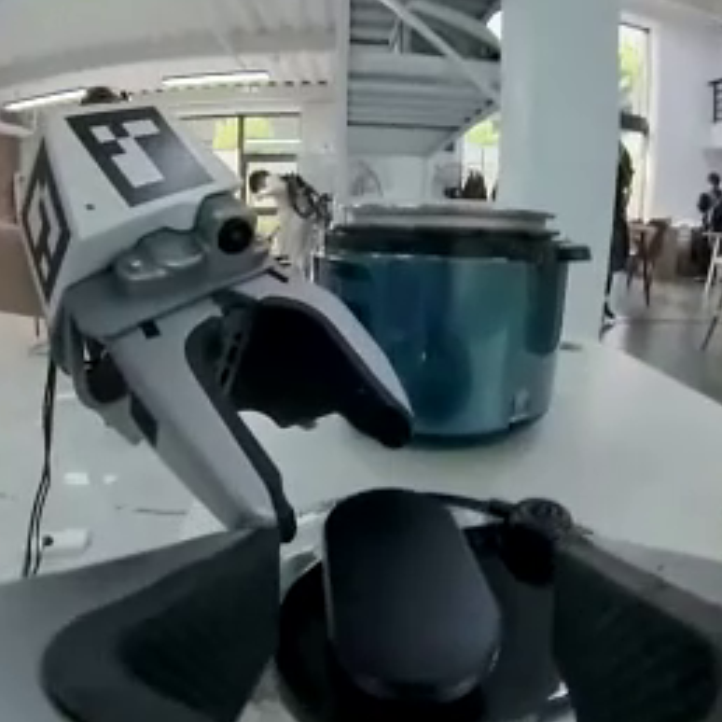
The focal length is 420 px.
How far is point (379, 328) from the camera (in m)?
0.328
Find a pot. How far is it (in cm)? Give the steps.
Pixel: (454, 317)
Endpoints: (427, 441), (463, 203)
Size in the image = √((463 − 427)² + (441 − 203)²) = 241 px
Actual size ≈ 19.8 cm
Depth = focal length × actual size ÷ size in the image = 420 × 19.8 ÷ 241 = 34.5 cm
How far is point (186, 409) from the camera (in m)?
0.131
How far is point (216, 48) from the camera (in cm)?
356.1
